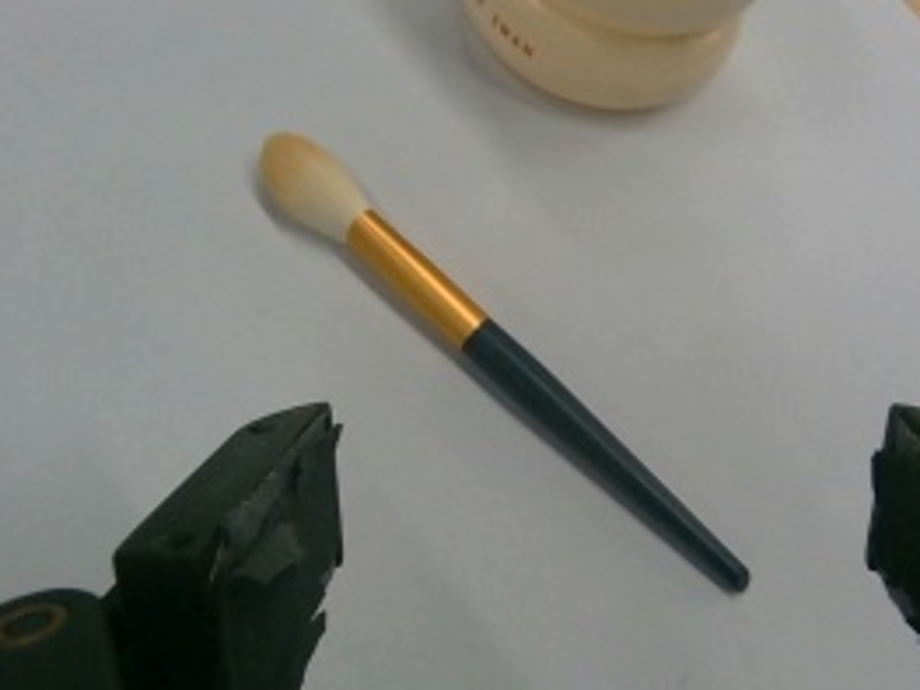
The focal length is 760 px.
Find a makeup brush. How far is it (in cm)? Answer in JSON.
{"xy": [309, 183], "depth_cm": 21.2}
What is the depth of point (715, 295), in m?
0.251
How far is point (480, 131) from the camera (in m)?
0.252
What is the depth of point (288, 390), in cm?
20.5
